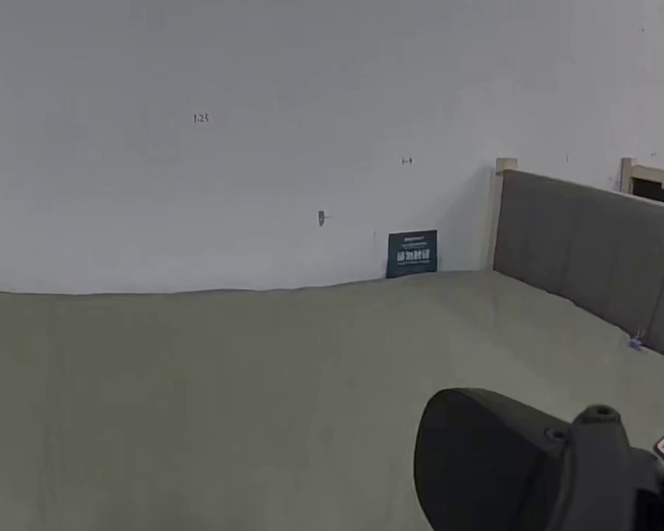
**Question:** How far off is the spot at (x=77, y=211) from whoever took this picture? Tell me briefly.
**Answer:** Depth: 100.7 cm.

**Question:** What's the as-the-crow-flies distance from the spot at (x=77, y=211) to the spot at (x=452, y=135)? Answer in a sentence.
**Answer:** The distance is about 112.1 cm.

**Question:** Report the depth value at the spot at (x=357, y=154). Tell me briefly.
**Answer:** Maybe 123.3 cm.

**Question:** Compute the norm of the vector from the spot at (x=146, y=428) to the spot at (x=68, y=84). Tell me briefly.
**Answer:** Looks like 86.1 cm.

**Question:** Distance from camera to the spot at (x=452, y=135): does it exceed 110 cm? True or false?
**Answer:** True

**Question:** What's the depth of the spot at (x=235, y=429) in this frame? Answer in a sentence.
**Answer:** It's 63.7 cm away.

